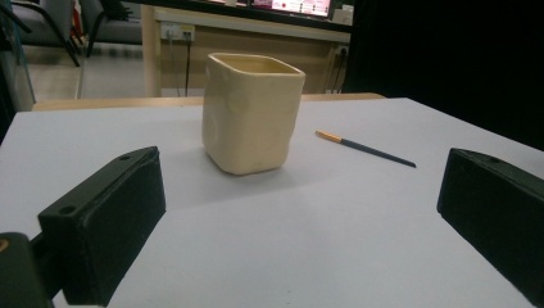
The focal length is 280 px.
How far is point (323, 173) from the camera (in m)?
0.340
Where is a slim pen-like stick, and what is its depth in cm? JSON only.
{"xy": [327, 136], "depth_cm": 43.0}
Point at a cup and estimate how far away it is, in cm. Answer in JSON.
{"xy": [254, 86], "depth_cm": 24.7}
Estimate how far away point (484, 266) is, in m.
0.244
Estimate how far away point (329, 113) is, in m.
0.542
